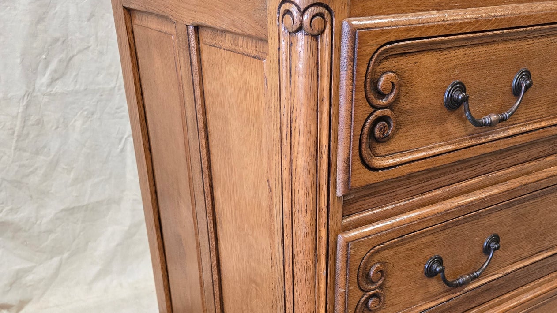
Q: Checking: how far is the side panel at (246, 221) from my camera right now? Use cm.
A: 124.1 centimeters
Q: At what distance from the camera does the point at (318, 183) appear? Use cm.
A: 106.5 centimeters
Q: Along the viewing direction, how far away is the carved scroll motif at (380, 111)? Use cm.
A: 105.0 centimeters
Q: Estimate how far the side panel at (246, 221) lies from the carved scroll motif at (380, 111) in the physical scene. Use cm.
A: 29.4 centimeters
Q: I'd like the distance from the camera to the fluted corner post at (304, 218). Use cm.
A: 108.5 centimeters
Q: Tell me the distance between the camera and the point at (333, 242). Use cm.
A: 112.3 centimeters
